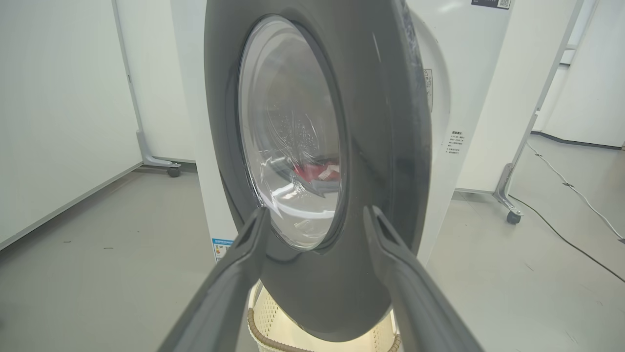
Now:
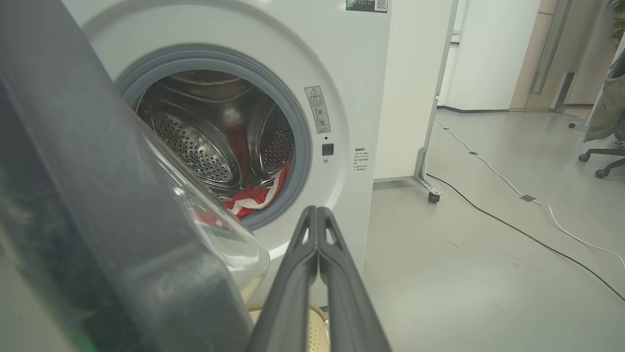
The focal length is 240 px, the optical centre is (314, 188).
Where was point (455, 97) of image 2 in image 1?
[555, 124]
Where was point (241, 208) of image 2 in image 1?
[332, 171]
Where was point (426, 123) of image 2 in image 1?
[519, 138]
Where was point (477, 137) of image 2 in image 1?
[576, 170]
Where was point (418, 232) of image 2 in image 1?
[490, 247]
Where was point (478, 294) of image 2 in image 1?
[549, 318]
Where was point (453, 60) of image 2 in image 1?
[559, 83]
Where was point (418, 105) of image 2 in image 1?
[514, 117]
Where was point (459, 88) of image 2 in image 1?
[561, 116]
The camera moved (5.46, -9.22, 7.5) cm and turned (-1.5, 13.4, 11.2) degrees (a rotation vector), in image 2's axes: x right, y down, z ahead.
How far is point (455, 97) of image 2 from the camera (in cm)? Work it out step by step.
Same point in image 1: (555, 124)
Lens distortion: too large to triangulate
Depth by eye: about 291.4 cm
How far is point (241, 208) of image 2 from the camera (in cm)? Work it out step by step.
Same point in image 1: (332, 171)
Lens distortion: small
Corrected for the turn = (332, 171) rotated by (1.5, -13.4, -11.2) degrees = (271, 167)
Parallax in y = 167 - 208 = -41 px
Pixels from centre = 167 - 188 = -21 px
Depth = (focal length * move down - pixels from centre * move ahead) / parallax = (240 * (-9.22) - (-21) * 7.5) / (-41) = (-2212.8 - (-157.5)) / (-41) = -2055.3 / (-41) = 50.1 cm
